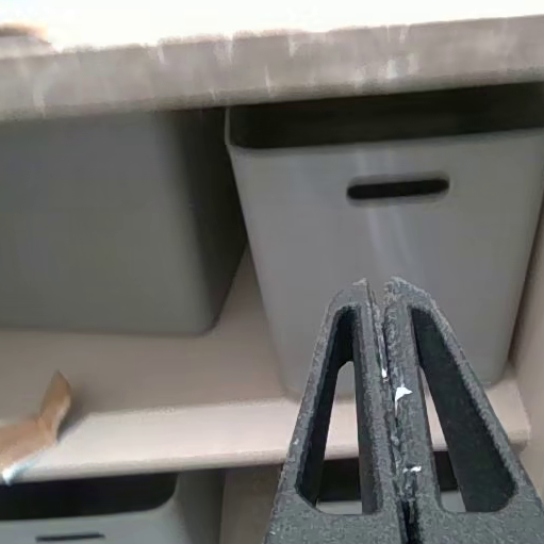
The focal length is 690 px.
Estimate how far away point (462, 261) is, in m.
0.58
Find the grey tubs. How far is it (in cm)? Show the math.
Position in the image: (397, 233)
Edge pixels: (252, 253), (535, 230)
Size in the image = √((535 - 252)² + (253 - 230)²) = 284 px
True size ≈ 23.4 cm
Distance = focal length · true size / size in the image = 690 · 23.4 / 284 = 56.9 cm
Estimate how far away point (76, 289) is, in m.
0.75
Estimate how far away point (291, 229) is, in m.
0.55
